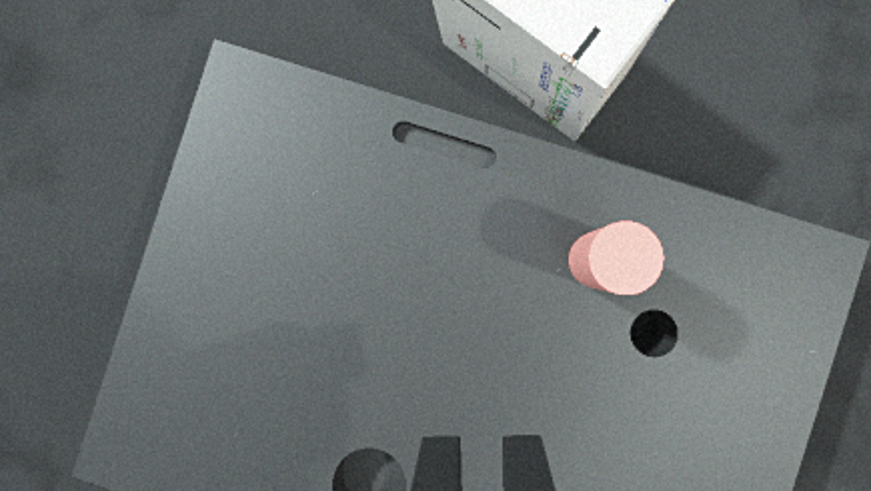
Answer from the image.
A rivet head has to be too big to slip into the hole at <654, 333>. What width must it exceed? 11 millimeters
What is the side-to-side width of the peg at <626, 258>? 14 millimeters
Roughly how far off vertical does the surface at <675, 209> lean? 90°
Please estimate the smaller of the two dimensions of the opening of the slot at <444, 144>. 5 millimeters
